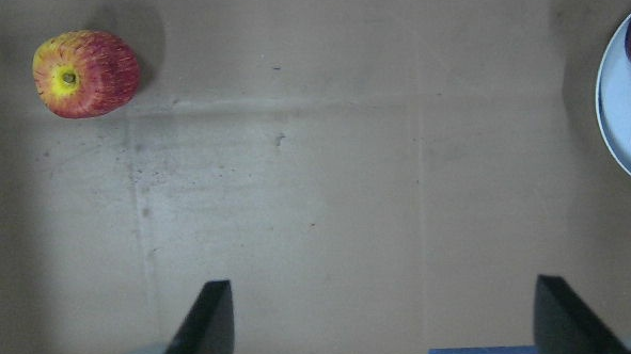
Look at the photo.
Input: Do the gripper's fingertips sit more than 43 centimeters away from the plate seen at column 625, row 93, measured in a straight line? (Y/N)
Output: N
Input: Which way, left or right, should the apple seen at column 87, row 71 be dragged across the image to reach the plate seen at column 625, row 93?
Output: right
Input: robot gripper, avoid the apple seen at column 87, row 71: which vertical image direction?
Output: down
